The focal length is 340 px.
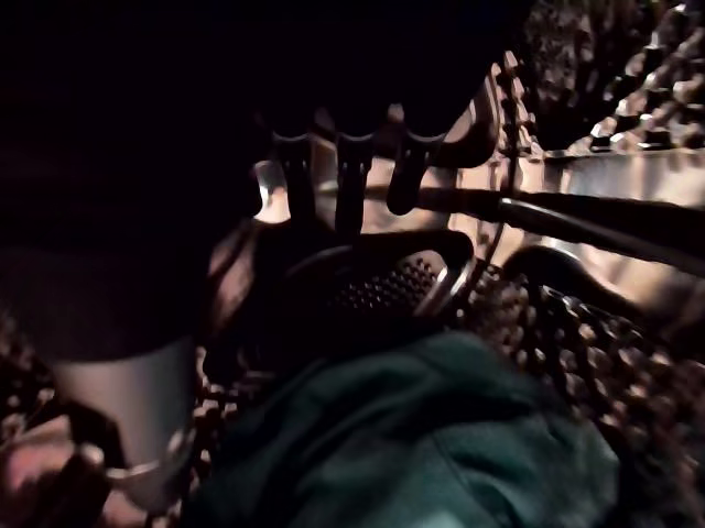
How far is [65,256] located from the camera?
0.069m

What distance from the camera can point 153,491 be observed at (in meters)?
0.093

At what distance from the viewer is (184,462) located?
98 mm

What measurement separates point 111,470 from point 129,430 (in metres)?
0.014

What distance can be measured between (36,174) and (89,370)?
45 mm

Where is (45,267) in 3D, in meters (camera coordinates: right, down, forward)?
(-0.060, -0.003, 0.069)

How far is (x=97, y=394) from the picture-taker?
0.080 metres

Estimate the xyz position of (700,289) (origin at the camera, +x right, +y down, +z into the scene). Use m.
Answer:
(0.151, 0.003, 0.146)

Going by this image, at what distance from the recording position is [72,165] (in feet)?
0.202

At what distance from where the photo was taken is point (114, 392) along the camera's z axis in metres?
0.077

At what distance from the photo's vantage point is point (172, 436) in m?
0.090

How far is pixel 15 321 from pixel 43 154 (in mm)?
40

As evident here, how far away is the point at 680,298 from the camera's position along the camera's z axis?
0.153 meters

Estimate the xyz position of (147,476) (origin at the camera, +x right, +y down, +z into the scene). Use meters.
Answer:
(-0.051, 0.050, 0.089)

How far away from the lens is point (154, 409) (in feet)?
0.270

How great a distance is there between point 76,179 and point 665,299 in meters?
0.220
